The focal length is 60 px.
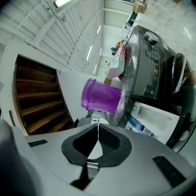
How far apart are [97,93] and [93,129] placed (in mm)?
173

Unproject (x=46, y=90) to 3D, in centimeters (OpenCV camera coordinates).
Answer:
(-127.8, -16.4, 114.1)

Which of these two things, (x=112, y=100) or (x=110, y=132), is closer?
(x=110, y=132)

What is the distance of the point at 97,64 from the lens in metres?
4.64

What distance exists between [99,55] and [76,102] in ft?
16.23

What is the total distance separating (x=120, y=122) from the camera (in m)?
0.19

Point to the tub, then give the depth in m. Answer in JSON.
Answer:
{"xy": [100, 96], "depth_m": 0.249}

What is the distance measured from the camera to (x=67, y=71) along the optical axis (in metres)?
1.60

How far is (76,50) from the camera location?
212.8 centimetres

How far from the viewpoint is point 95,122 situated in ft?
1.94

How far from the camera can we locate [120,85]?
0.29 metres

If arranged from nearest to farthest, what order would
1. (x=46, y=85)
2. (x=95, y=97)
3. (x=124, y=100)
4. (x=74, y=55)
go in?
(x=124, y=100) → (x=95, y=97) → (x=46, y=85) → (x=74, y=55)

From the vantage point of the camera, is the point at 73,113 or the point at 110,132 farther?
the point at 73,113

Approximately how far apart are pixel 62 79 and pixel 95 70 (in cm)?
379.6

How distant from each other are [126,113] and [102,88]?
141 millimetres

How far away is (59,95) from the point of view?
1.52 meters

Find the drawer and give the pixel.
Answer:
[155,118]

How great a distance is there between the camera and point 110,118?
331mm

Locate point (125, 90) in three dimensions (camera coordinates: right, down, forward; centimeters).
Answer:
(10.8, -3.1, 21.4)
